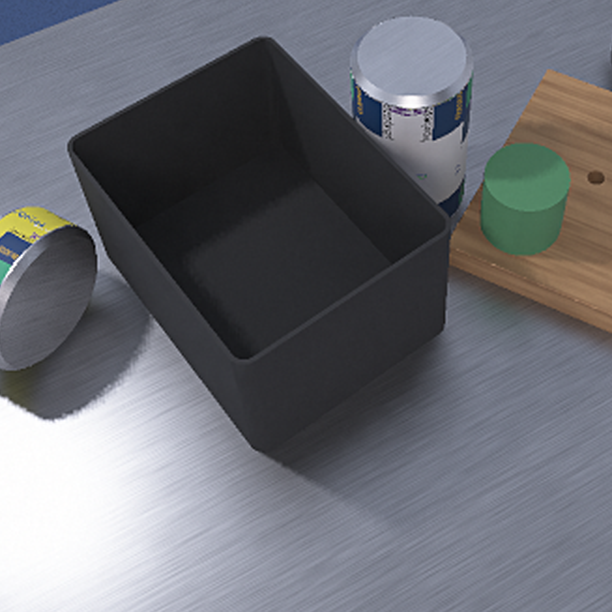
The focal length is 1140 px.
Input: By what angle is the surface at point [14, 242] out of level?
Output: 5 deg
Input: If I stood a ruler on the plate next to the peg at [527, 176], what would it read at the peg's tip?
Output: 4.4 cm
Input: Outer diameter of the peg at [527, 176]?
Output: 4.8 cm
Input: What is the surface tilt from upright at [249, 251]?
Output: 90 deg
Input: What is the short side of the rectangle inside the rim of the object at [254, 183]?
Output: 12.6 cm
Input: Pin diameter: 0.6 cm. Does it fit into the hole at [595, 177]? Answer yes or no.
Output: Yes
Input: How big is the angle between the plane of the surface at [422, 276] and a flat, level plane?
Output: 90 deg
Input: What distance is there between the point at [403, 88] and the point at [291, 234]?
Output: 13.7 cm
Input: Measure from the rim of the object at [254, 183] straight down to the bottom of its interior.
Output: 9.7 cm
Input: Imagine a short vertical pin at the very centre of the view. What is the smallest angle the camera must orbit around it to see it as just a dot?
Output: 31 deg
